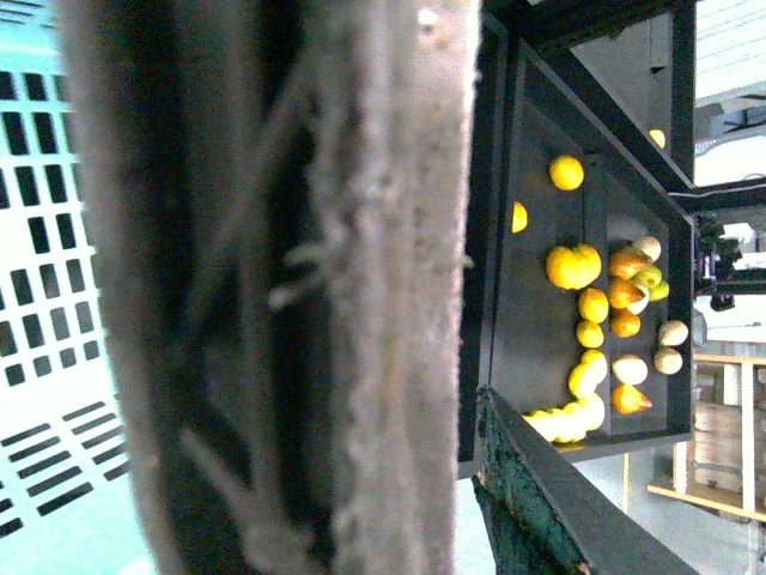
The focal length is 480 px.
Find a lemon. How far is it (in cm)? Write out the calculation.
Position in the image: (594, 304)
Edge pixels: (578, 305), (608, 305)
Apparent size = 608 - 578 = 30 px
True size ≈ 6.3 cm
Depth = focal length · true size / apparent size = 480 · 6.3 / 30 = 100.8 cm
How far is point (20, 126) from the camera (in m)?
0.25
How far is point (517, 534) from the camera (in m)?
0.08
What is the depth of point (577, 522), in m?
0.06
